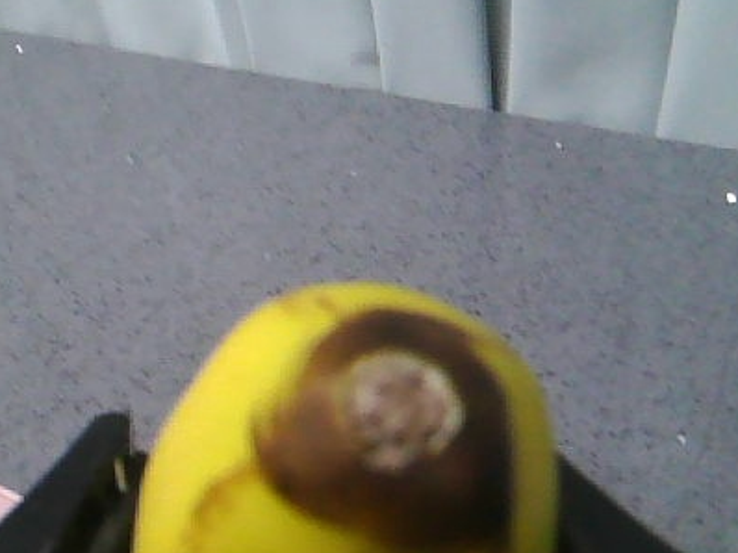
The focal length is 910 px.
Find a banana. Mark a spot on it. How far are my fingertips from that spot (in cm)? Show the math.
Where the fingertips would meet: at (308, 476), depth ~ 11.7 cm
Banana: at (347, 524), depth ~ 7.2 cm
Forward = object depth - fingertip depth = 7.2 - 11.7 = -4.5 cm
Right of the fingertips ~ 0.2 cm
Down from the fingertips ~ -0.9 cm
Total distance = sqrt(forward**2 + right**2 + down**2) = sqrt((-4.5)**2 + 0.2**2 + (-0.9)**2) = 4.6 cm
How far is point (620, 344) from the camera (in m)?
0.454
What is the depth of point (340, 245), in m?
0.542
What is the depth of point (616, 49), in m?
0.573
